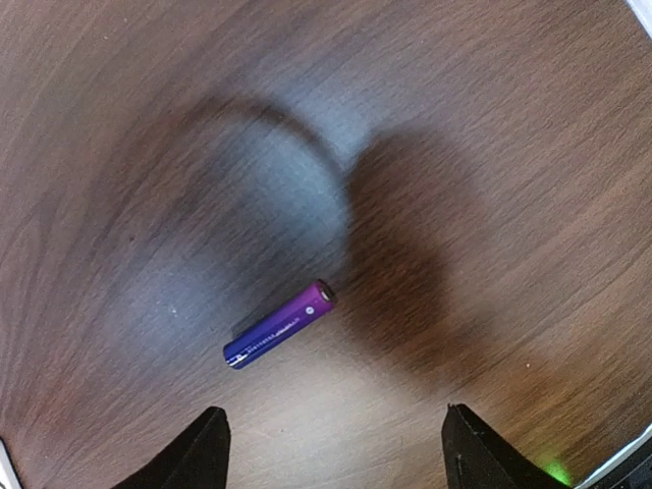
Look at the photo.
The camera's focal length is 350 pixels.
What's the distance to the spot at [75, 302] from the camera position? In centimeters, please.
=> 12.6 cm
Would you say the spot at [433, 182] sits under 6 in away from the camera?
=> yes
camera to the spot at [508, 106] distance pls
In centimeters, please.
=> 9.6 cm
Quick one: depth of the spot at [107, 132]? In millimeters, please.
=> 111 mm
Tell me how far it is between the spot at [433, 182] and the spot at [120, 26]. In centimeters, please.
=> 13.5 cm
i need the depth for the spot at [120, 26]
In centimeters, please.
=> 10.2 cm
